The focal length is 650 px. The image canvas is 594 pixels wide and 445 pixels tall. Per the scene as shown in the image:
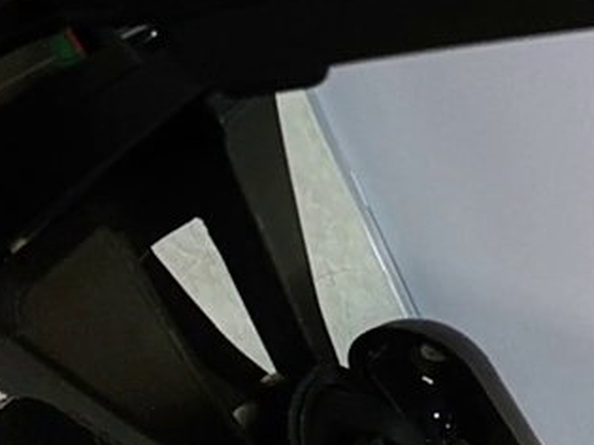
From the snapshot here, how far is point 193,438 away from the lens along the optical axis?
0.09 m

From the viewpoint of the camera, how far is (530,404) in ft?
2.22

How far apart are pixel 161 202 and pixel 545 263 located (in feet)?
1.94

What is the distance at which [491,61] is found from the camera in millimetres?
622

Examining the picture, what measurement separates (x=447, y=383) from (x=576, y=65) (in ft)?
1.81

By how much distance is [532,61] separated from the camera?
1.949 feet

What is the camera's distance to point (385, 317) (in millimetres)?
680

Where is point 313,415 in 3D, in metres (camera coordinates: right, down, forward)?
(0.002, 0.031, 0.101)

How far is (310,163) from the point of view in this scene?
691 millimetres

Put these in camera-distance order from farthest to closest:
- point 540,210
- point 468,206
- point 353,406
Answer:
point 468,206 > point 540,210 > point 353,406

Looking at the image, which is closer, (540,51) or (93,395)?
(93,395)

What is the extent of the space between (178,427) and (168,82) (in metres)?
0.05

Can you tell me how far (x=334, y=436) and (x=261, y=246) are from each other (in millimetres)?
34

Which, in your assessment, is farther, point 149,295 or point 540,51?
point 540,51

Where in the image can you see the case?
[489, 430]

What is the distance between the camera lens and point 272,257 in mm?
108

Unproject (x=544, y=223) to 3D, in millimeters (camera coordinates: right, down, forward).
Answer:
(250, 4, 623)

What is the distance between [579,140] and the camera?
1.908 ft
